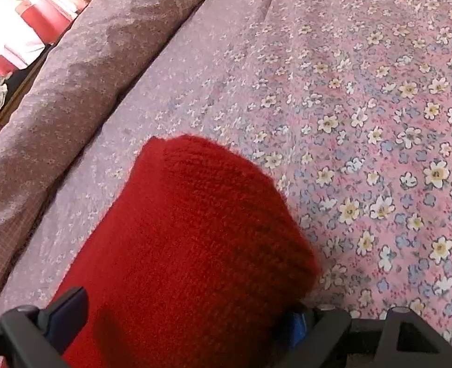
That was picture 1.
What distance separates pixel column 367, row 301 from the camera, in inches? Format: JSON {"result_in": 4.5}
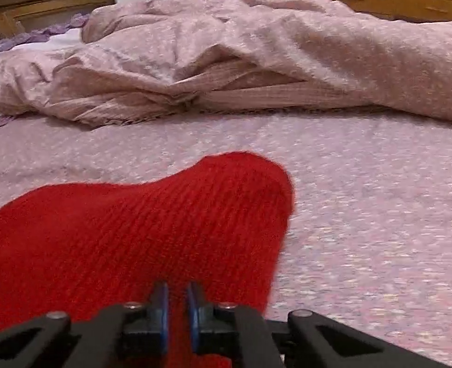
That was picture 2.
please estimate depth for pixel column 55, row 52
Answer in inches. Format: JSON {"result_in": 31.9}
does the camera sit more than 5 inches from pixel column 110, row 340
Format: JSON {"result": false}
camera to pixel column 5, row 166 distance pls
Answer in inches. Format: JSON {"result_in": 19.5}
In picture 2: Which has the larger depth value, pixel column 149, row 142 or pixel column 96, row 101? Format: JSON {"result": "pixel column 96, row 101"}
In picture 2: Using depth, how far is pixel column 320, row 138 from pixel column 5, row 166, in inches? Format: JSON {"result_in": 19.8}
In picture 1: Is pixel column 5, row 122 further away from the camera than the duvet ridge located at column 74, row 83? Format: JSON {"result": true}
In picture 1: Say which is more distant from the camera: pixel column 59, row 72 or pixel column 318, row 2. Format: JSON {"result": "pixel column 59, row 72"}
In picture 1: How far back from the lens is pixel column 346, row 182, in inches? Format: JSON {"result_in": 6.0}
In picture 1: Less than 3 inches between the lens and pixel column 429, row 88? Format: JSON {"result": false}
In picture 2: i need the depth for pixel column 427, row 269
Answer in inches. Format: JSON {"result_in": 9.9}
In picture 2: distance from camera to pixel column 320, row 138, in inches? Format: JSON {"result_in": 19.1}
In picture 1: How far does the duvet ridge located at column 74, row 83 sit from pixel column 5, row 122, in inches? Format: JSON {"result_in": 72.1}
